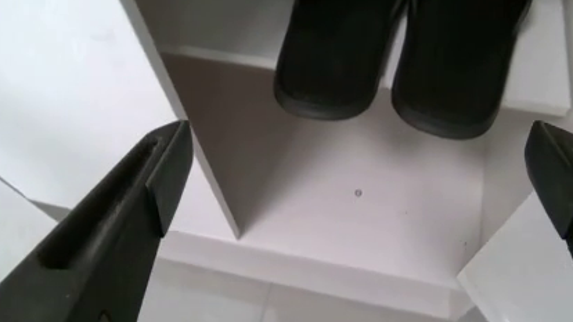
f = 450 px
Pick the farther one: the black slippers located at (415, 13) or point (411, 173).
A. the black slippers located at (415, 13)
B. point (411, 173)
B
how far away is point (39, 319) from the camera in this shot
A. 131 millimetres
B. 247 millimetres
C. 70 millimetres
C
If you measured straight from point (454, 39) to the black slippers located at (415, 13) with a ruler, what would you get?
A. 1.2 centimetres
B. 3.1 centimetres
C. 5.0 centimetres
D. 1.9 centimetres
B
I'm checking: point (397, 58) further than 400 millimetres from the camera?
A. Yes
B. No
B
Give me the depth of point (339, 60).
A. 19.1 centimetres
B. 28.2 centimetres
B
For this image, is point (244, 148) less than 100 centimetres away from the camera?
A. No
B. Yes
B
